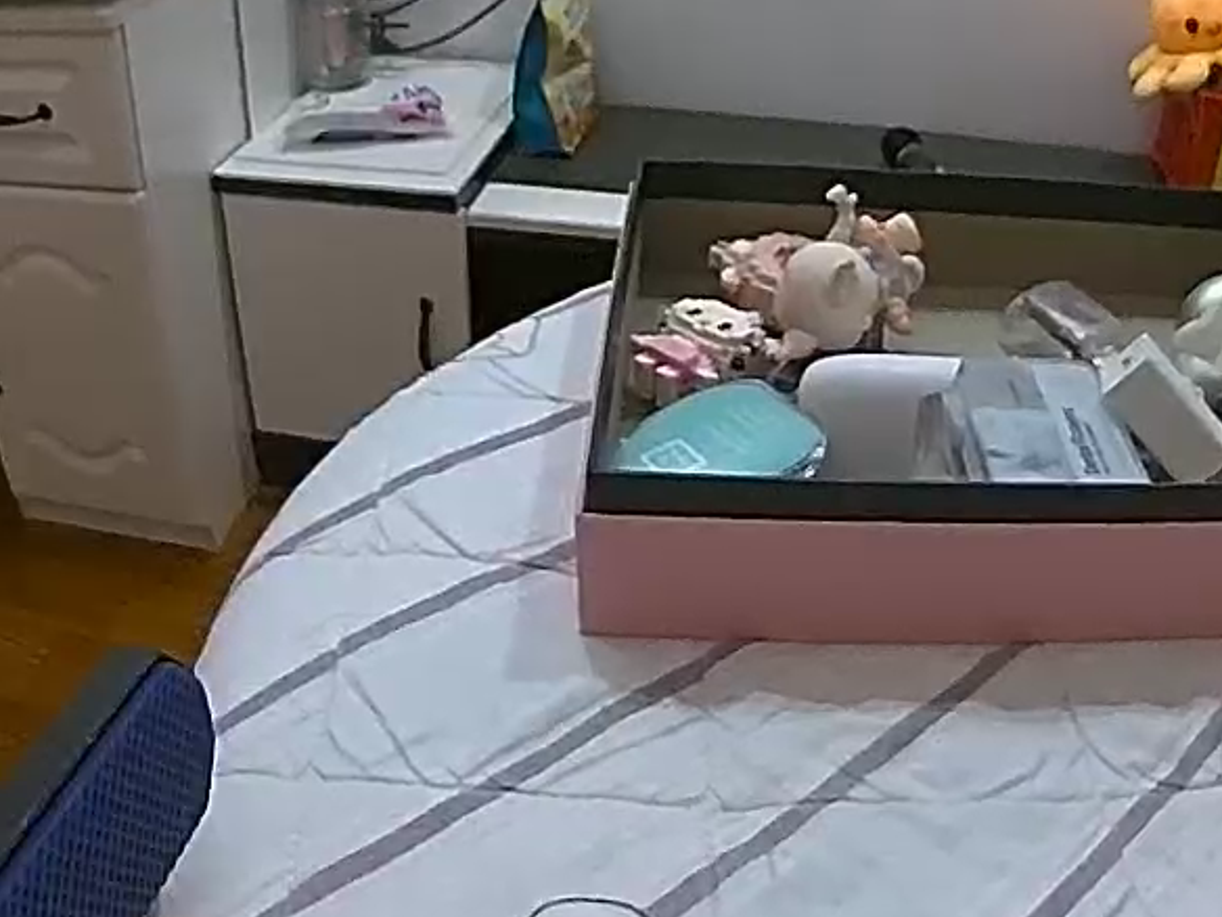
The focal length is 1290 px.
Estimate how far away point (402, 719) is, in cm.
33.9
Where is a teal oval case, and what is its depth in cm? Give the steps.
Position in the image: (716, 432)
Edges: (632, 430), (817, 430)
Apparent span = 817 − 632 = 185 px
Real span ≈ 6.0 cm
Depth = focal length × real span ÷ apparent span = 1290 × 6.0 ÷ 185 = 41.8 cm
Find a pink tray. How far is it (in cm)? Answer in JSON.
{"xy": [1005, 570], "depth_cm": 37.0}
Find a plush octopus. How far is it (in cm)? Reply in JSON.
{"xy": [1208, 13], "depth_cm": 138.9}
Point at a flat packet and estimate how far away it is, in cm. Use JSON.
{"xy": [1049, 446], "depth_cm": 42.0}
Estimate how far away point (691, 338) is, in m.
0.492
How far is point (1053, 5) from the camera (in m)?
1.571
